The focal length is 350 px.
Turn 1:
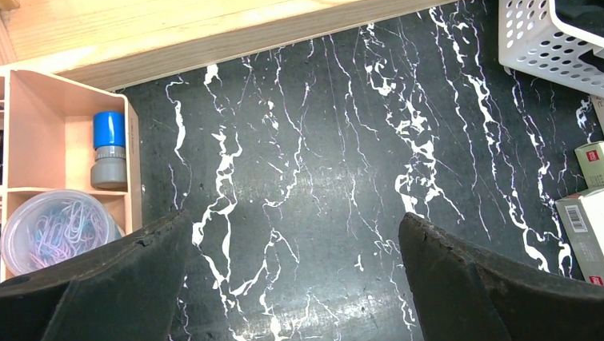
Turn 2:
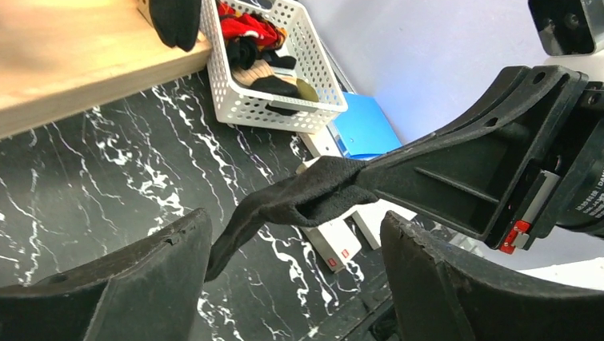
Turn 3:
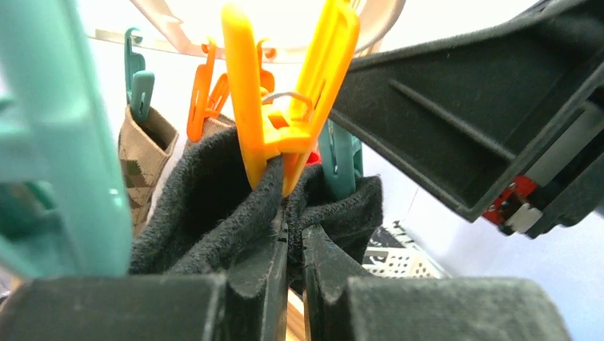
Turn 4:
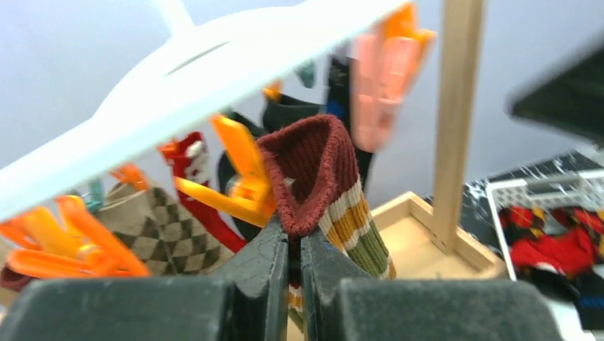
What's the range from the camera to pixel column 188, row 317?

0.031 metres

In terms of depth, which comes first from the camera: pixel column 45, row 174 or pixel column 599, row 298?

pixel column 45, row 174

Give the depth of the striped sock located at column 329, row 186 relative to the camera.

0.132 metres

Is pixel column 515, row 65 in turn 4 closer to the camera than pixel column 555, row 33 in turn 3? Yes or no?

no

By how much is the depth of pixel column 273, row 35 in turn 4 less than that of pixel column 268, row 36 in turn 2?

0.455 metres

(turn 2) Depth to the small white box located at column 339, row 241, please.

0.527 metres

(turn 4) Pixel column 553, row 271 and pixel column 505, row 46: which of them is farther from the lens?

pixel column 505, row 46

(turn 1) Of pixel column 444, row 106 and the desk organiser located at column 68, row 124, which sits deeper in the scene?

pixel column 444, row 106

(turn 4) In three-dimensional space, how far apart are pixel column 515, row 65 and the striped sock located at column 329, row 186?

0.672 metres

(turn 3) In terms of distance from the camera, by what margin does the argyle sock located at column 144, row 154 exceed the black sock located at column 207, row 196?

0.172 metres

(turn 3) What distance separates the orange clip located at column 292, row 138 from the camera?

0.099 metres

